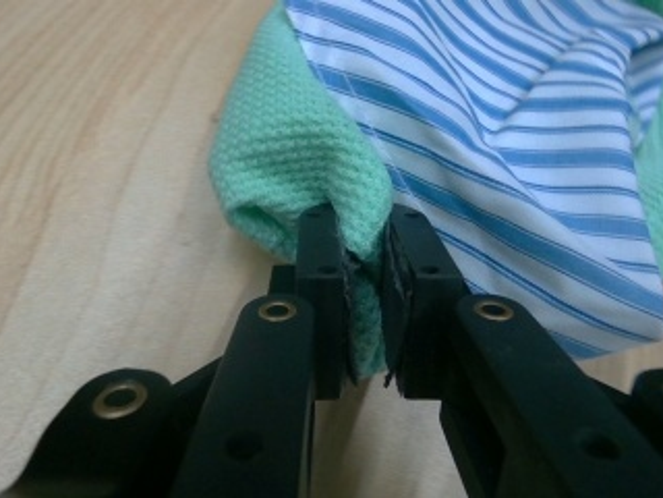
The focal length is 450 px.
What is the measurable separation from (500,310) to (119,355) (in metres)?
0.08

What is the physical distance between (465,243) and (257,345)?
2.20 inches

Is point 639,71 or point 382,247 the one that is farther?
point 639,71

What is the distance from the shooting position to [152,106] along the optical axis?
0.13 metres

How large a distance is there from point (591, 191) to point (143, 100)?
122 mm

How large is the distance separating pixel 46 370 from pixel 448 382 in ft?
0.27

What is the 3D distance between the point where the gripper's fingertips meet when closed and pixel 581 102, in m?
0.07

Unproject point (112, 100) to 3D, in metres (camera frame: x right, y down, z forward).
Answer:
(-0.063, -0.043, 0.129)

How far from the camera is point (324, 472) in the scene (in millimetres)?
93

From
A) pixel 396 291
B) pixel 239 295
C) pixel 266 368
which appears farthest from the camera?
pixel 239 295

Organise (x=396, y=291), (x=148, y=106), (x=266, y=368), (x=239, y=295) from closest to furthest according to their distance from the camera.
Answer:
1. (x=266, y=368)
2. (x=396, y=291)
3. (x=239, y=295)
4. (x=148, y=106)

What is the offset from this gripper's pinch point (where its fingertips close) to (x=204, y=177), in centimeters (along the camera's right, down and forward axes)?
(-4.3, -2.1, 0.9)

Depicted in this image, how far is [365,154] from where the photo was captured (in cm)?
9.3

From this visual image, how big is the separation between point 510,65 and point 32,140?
0.446 ft

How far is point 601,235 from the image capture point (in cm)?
9.8

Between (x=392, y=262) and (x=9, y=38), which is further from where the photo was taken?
(x=9, y=38)

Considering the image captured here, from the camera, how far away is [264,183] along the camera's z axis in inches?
3.78

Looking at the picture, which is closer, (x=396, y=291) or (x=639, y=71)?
(x=396, y=291)

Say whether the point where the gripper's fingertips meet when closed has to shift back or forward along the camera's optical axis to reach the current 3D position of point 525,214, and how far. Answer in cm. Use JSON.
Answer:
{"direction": "back", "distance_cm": 1.7}

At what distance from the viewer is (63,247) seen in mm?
108

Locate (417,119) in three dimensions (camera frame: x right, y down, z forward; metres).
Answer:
(0.019, -0.029, 0.099)

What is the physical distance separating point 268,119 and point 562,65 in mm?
90

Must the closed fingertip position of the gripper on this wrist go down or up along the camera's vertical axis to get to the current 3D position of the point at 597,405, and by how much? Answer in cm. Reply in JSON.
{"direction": "down", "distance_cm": 1.7}

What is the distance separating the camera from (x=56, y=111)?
0.412ft

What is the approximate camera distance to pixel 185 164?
122 millimetres

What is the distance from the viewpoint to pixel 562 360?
0.201 ft

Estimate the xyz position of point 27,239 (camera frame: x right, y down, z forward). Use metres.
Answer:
(-0.074, -0.002, 0.108)
